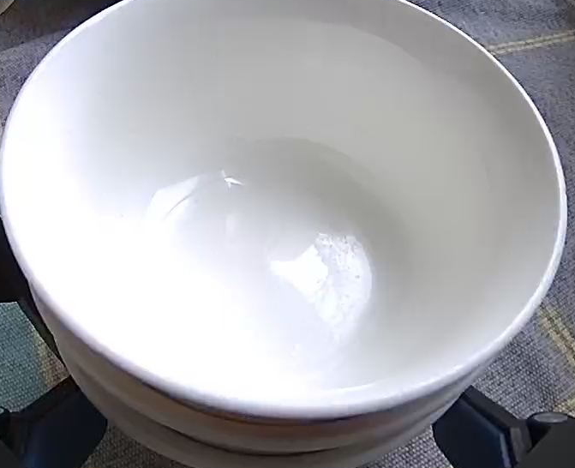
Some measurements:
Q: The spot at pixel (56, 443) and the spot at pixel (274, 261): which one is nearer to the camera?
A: In the comparison between the spot at pixel (56, 443) and the spot at pixel (274, 261), the closer to the camera is the spot at pixel (56, 443).
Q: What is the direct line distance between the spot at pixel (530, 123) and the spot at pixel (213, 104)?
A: The direct distance between the spot at pixel (530, 123) and the spot at pixel (213, 104) works out to 70 millimeters.
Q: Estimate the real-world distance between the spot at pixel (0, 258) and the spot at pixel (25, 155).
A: The actual distance between the spot at pixel (0, 258) and the spot at pixel (25, 155) is close to 39 millimeters.
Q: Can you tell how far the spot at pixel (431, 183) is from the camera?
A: The depth at the spot at pixel (431, 183) is 135 millimeters.
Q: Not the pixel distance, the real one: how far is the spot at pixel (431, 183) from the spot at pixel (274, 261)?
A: distance from the spot at pixel (431, 183) to the spot at pixel (274, 261) is roughly 38 millimeters
